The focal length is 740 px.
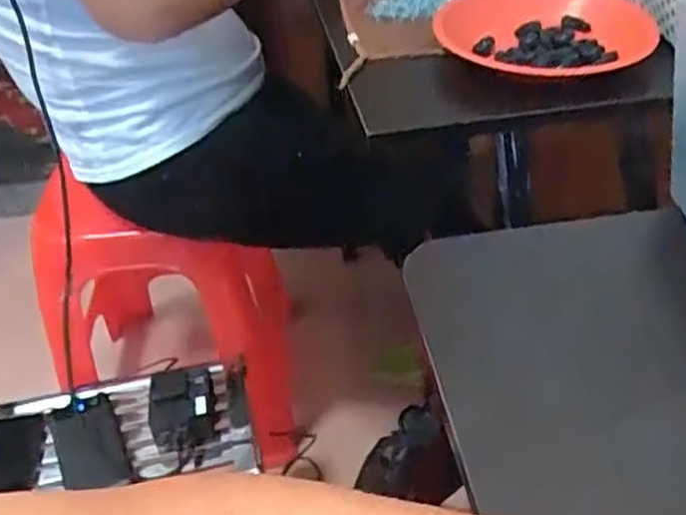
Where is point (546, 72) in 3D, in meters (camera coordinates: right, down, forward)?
(0.170, -0.155, 0.610)

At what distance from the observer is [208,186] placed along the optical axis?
37.55 inches

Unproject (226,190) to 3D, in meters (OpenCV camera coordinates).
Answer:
(-0.149, -0.087, 0.964)

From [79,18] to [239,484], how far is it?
59.2 cm

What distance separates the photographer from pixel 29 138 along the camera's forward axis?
206.9 centimetres

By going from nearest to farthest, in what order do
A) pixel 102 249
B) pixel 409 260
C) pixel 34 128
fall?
pixel 409 260 → pixel 102 249 → pixel 34 128

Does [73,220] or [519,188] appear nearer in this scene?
[519,188]

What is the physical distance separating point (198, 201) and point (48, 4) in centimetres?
31.2

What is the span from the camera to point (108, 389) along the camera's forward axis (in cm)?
97.8

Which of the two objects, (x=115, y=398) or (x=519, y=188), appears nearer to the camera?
(x=519, y=188)

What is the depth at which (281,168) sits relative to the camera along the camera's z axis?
0.958 meters

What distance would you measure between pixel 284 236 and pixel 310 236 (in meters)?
0.036

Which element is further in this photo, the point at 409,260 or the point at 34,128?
the point at 34,128

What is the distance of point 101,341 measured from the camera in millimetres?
1439

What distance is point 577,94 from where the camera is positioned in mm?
629

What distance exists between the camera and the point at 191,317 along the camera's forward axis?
1.560 m

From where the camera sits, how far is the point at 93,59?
2.739ft

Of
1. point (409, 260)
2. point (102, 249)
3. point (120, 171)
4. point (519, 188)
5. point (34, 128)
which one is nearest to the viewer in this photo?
point (409, 260)

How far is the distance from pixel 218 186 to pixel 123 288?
0.655m

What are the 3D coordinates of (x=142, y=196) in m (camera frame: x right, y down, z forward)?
(-0.254, -0.078, 0.957)

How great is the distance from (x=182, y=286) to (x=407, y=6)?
36.59 inches

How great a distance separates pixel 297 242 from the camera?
104.5 centimetres

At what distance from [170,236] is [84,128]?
199 millimetres
